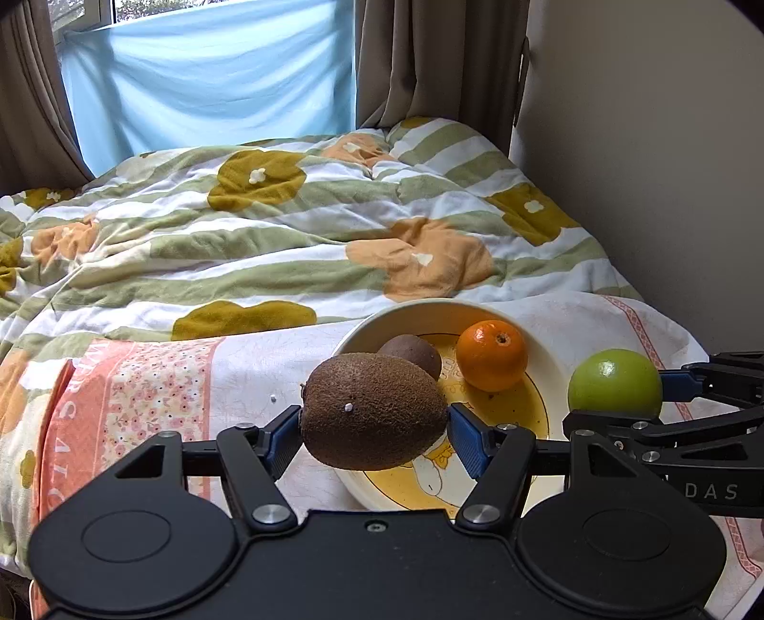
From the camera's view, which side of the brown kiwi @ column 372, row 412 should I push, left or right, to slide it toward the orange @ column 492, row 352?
left
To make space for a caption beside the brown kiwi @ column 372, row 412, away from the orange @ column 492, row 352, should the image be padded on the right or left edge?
left
